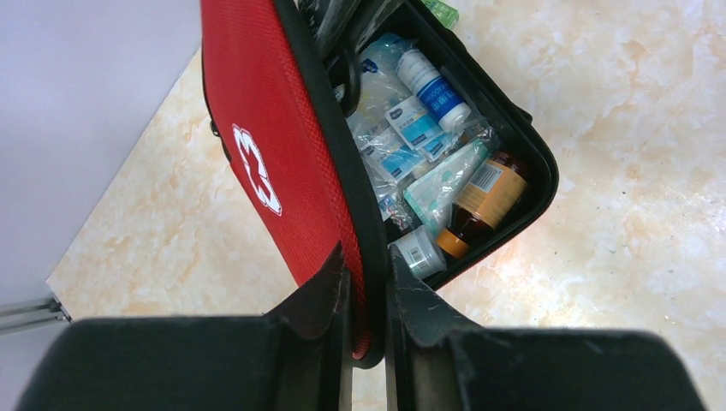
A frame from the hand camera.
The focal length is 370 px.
Operator: Estimate the brown bottle at 492,192's real width, not how big it looks in the image. Answer in centimeters. Digits only.
Robot: 4.0
Operator: How long do you think the white bottle at 417,72 is, in centimeters? Digits only.
Robot: 8.7
Operator: Find the true width of the white bottle at 417,72. Answer in centimeters. Digits only.
Robot: 2.7
Operator: Along whichever side is longest, how long is the brown bottle at 492,192, in centimeters? Digits only.
Robot: 9.7
Operator: Could you work out the distance between the white bottle at 417,72 and the brown bottle at 492,192, in centimeters? Digits only.
Robot: 12.8
Operator: Give me the range from the camera to the white bottle at 417,72. Answer in centimeters. Digits only.
Robot: 33.6
